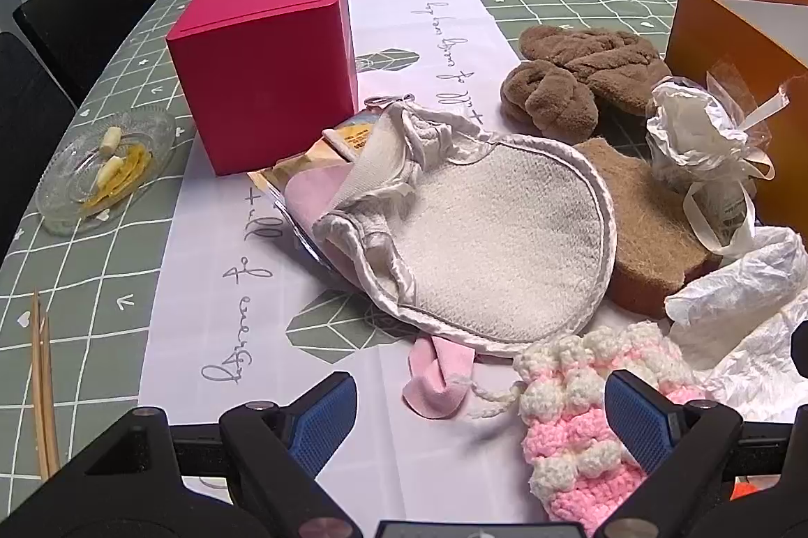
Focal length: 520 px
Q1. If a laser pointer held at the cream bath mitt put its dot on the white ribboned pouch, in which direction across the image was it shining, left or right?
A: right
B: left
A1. A

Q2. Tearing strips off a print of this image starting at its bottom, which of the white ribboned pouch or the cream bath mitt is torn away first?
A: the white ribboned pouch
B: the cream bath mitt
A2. B

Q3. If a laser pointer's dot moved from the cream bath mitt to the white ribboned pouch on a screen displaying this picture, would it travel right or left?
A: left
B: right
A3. B

